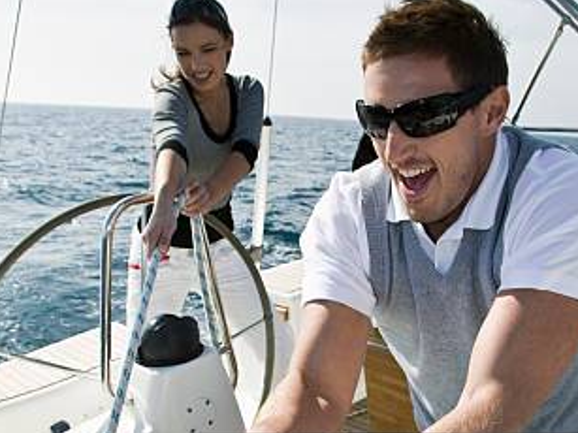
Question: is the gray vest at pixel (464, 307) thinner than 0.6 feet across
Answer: No

